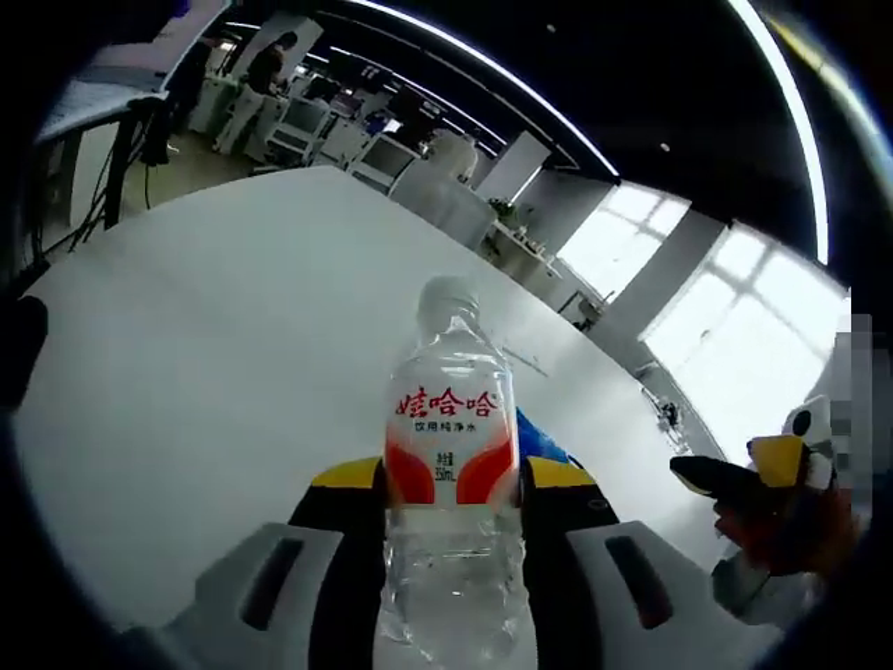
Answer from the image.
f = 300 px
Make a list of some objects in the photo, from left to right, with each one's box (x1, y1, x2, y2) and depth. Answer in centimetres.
- green potted plant: [488, 198, 518, 228]; 356.5 cm
- white office desk: [491, 221, 561, 285]; 368.4 cm
- blue object: [516, 409, 571, 463]; 26.7 cm

